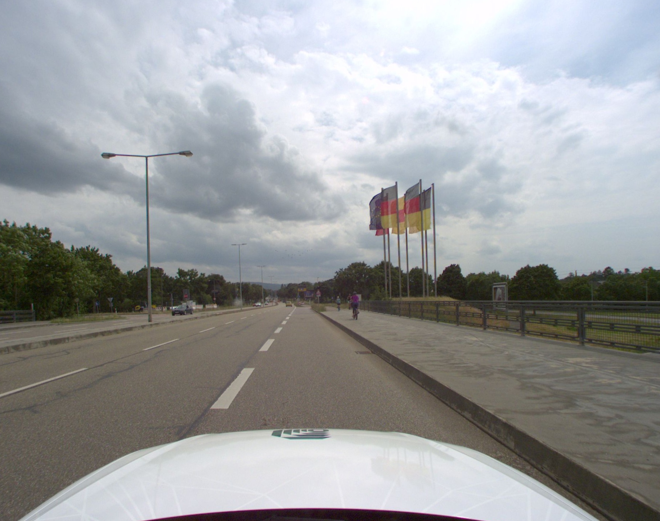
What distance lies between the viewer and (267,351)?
10.3 m

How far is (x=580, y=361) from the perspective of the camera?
6898 mm

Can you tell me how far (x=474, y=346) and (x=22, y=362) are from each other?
37.5ft

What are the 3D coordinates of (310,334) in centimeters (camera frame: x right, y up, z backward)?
(-90, -327, -1526)

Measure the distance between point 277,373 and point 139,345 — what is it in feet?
22.1

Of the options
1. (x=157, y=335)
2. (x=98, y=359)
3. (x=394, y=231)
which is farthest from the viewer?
(x=394, y=231)

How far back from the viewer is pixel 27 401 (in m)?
4.78

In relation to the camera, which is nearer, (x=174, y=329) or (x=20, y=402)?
(x=20, y=402)

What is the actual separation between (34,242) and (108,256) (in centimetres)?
4556

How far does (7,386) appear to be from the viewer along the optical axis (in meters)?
5.62

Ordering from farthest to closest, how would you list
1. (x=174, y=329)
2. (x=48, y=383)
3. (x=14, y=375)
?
1. (x=174, y=329)
2. (x=14, y=375)
3. (x=48, y=383)

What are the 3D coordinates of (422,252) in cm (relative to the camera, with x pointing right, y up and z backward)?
(1428, 105, -5704)

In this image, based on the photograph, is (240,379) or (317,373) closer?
(240,379)

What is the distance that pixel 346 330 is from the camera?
1623 centimetres

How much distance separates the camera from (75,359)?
8.31 metres

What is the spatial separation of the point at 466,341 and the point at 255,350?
6.16m

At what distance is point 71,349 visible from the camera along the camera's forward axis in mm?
9982

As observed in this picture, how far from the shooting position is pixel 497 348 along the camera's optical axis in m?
8.67

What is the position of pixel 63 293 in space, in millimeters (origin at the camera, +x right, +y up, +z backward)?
(-30891, -3759, -37418)

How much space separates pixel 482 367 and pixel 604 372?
172cm

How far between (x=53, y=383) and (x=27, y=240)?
34201 millimetres

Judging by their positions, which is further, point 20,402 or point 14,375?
point 14,375

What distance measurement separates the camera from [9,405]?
461 cm
